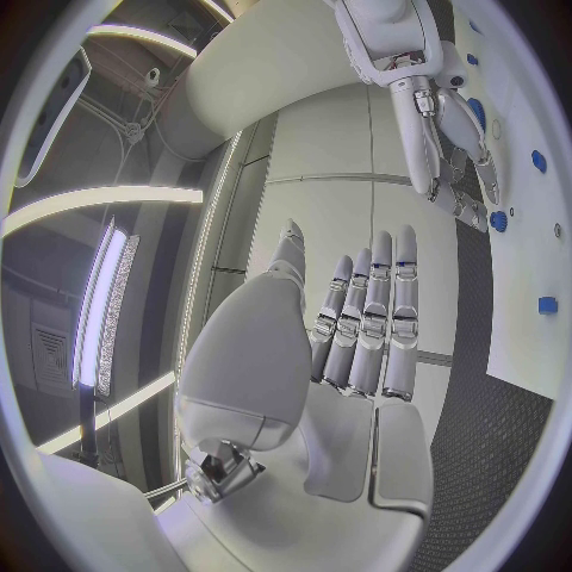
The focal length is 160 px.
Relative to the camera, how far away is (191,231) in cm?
150.6

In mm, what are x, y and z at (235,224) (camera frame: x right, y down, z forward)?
(-623, -610, 1779)

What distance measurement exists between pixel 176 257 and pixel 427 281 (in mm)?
2251

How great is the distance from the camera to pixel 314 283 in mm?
1026

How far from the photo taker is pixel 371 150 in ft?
2.995

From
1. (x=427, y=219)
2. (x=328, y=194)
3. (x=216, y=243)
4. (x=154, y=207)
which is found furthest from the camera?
(x=216, y=243)

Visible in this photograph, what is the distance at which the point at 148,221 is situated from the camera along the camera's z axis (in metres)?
1.227

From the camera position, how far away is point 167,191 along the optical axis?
1073mm

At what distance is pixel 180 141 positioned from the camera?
122.1cm

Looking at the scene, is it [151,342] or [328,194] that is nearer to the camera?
[328,194]

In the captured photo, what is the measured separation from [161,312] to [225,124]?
1733 mm

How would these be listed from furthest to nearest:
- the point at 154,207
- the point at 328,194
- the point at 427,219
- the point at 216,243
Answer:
1. the point at 216,243
2. the point at 154,207
3. the point at 328,194
4. the point at 427,219

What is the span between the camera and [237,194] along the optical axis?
184.0 centimetres

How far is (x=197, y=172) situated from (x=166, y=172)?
0.420m

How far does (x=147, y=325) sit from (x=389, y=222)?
2276 mm

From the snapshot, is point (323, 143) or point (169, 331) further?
point (169, 331)

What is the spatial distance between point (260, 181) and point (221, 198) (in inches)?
20.37

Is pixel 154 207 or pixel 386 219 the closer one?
pixel 386 219

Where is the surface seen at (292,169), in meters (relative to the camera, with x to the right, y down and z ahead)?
(0.033, -0.786, 1.188)

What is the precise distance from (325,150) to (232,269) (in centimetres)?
130.1

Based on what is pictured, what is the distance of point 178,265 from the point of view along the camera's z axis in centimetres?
153.0

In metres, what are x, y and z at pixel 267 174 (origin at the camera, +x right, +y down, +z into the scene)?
(-0.185, -0.816, 1.290)

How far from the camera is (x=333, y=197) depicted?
1.023 meters
